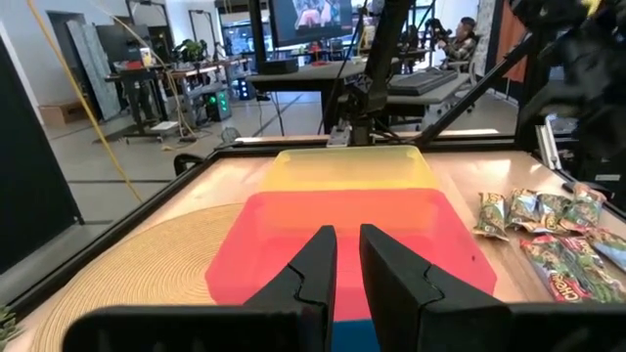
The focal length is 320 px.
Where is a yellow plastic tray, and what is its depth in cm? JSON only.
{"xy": [359, 167], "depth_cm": 59.5}
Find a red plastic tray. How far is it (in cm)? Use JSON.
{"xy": [281, 219], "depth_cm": 45.1}
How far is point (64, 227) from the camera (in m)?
2.276
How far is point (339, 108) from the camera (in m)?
0.760
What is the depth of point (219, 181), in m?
0.692
